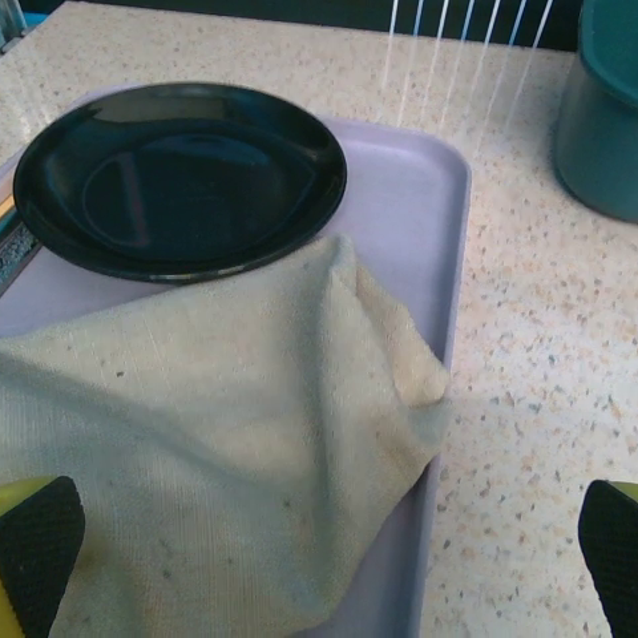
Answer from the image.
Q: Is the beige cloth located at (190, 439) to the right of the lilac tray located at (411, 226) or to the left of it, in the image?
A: Left.
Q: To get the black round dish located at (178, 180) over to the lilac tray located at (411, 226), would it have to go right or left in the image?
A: Right.
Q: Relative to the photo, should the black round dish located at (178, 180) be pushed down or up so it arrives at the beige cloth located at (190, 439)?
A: Down.
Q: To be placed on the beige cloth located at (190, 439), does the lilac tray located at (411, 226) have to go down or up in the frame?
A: Down.
